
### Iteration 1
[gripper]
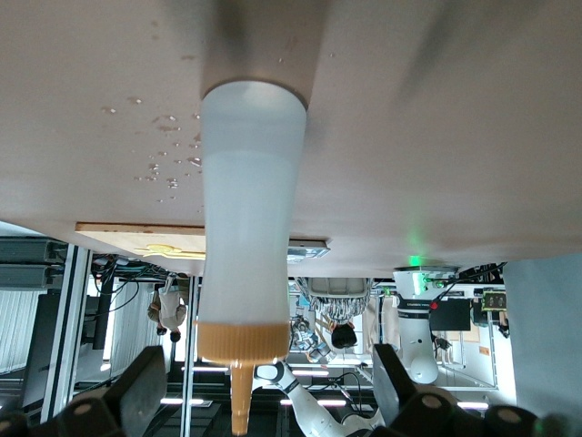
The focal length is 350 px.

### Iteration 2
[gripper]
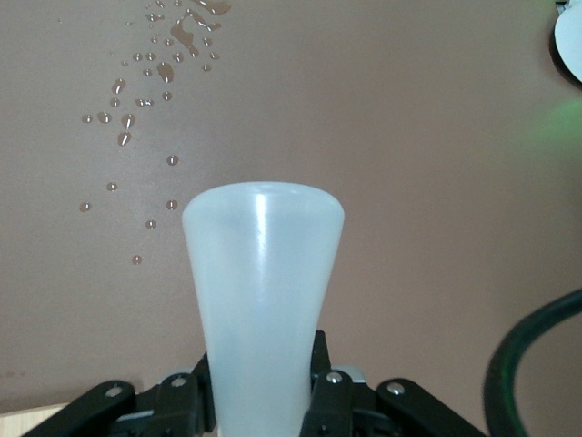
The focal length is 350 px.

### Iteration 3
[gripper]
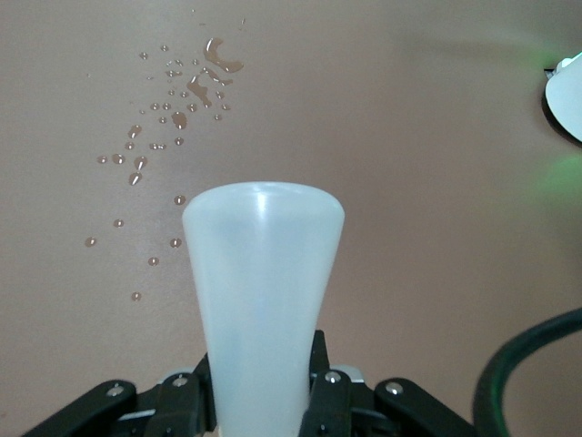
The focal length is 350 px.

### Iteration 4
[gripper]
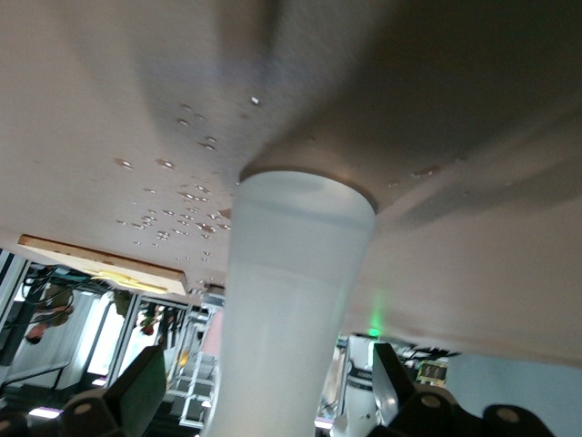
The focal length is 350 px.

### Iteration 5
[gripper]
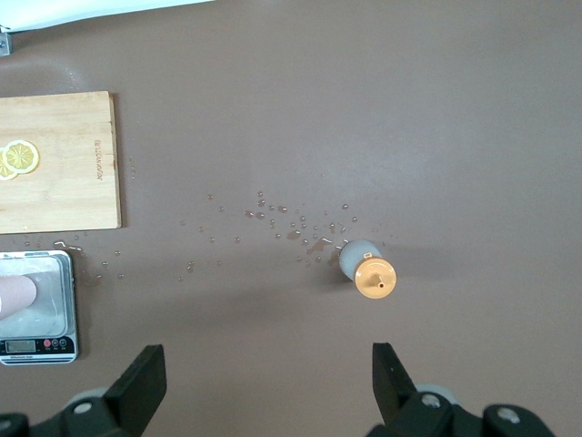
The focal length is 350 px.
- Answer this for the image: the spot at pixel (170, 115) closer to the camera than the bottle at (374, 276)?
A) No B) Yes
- A
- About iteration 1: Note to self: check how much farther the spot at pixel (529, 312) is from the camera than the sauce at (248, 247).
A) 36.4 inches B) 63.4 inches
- B
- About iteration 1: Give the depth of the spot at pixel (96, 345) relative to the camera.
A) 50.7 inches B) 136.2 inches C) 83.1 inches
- A
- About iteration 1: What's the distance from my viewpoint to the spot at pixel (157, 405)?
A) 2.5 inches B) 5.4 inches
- B
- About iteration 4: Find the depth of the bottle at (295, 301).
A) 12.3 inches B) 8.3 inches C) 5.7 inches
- C
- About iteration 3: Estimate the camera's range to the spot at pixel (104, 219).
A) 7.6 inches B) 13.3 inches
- B
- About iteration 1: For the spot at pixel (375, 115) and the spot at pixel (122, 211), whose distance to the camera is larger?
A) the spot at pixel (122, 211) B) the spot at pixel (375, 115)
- A
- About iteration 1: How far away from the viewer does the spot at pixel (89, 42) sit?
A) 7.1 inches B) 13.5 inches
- A
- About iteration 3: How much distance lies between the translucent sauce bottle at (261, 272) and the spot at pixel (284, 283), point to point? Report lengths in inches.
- 0.4 inches.
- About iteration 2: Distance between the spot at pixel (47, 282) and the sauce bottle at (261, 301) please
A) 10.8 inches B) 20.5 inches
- A
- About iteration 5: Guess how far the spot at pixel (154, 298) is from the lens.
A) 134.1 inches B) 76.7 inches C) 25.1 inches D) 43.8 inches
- C
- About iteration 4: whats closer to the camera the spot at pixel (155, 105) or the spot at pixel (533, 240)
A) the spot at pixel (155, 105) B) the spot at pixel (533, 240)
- A
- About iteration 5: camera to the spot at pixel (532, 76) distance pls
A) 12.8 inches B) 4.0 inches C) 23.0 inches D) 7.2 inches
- C
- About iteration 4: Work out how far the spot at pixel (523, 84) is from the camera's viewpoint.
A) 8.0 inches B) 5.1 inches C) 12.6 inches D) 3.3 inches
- D
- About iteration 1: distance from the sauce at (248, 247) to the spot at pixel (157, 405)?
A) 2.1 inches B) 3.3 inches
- B
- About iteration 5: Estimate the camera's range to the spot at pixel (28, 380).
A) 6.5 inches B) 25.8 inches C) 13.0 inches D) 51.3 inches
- B
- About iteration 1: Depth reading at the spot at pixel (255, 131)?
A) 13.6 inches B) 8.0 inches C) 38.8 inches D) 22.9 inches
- B
